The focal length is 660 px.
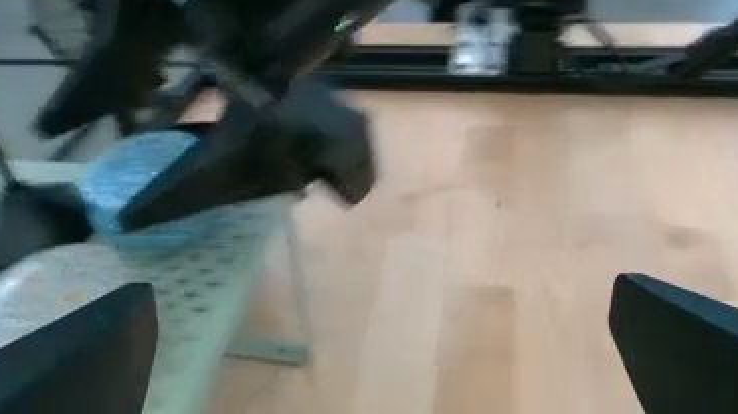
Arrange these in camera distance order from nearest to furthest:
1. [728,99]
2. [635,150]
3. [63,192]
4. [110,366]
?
1. [110,366]
2. [63,192]
3. [635,150]
4. [728,99]

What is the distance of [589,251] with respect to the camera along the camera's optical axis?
0.497m

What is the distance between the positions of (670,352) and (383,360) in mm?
340

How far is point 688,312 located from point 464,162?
0.509 m

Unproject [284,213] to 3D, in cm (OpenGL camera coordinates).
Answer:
(-4.5, -0.3, -34.2)

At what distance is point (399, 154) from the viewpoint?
61.2 centimetres

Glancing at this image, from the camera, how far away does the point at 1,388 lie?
0.067m

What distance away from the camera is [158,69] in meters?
0.322

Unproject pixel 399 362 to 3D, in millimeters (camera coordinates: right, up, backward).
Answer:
(18, -99, -424)

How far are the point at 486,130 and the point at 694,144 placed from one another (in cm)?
18.1

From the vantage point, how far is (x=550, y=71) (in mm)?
685

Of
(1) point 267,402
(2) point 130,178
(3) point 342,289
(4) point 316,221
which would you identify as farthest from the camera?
(4) point 316,221

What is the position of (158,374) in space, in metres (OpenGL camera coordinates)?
(-0.082, -0.065, -0.251)

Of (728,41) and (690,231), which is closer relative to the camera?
(690,231)

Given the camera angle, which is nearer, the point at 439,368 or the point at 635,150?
the point at 439,368

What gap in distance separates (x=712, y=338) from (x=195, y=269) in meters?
0.245

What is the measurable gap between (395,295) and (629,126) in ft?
1.005

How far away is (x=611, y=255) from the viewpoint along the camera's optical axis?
49.2 cm

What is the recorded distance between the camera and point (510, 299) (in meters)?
0.461

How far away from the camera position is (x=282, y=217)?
0.339 m

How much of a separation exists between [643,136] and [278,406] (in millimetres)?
416

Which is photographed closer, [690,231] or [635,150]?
[690,231]

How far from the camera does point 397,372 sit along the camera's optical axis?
16.41 inches
